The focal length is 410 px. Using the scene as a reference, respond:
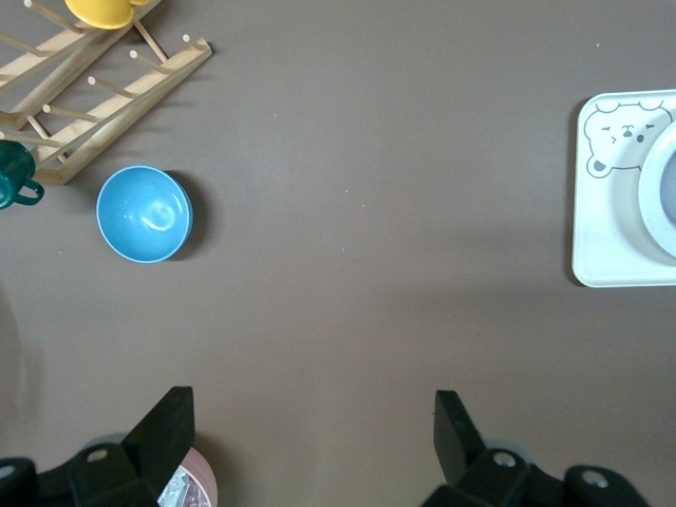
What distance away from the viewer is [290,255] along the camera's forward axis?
61.6 centimetres

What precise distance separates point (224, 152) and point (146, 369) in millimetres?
368

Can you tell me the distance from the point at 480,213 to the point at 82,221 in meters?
0.603

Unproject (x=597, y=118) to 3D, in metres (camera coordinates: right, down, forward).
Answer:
(0.355, -0.193, 0.563)

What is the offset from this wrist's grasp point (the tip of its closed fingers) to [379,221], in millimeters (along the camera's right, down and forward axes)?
(66, -116, 437)

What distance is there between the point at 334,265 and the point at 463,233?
0.195 metres

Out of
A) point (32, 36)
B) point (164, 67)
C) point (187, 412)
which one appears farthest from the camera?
point (32, 36)

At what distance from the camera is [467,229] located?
1.952 ft

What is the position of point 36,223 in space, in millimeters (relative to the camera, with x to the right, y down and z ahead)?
(-478, -54, 635)

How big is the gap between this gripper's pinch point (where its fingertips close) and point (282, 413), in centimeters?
52.9

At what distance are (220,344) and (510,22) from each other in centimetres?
63.0

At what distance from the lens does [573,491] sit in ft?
0.308

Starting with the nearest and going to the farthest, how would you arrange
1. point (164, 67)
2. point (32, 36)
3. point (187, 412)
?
point (187, 412)
point (164, 67)
point (32, 36)

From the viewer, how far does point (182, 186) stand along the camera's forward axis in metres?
0.613

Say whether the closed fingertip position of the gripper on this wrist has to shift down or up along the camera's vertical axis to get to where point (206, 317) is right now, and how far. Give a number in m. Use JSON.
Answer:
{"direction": "down", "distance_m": 0.031}

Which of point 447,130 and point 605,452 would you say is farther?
point 605,452

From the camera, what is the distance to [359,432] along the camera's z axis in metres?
0.648

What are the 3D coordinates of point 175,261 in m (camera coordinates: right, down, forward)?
(-0.255, 0.005, 0.629)

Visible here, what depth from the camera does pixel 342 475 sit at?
660 millimetres

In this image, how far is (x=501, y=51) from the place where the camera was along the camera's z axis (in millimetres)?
560

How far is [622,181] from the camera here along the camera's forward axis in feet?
1.876

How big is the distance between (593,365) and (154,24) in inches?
32.14

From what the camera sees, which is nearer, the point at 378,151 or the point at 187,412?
the point at 187,412

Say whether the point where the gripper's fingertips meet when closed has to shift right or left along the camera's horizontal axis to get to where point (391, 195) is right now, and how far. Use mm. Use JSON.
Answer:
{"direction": "right", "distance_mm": 83}

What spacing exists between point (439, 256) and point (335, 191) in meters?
0.180

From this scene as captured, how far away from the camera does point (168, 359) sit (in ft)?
2.140
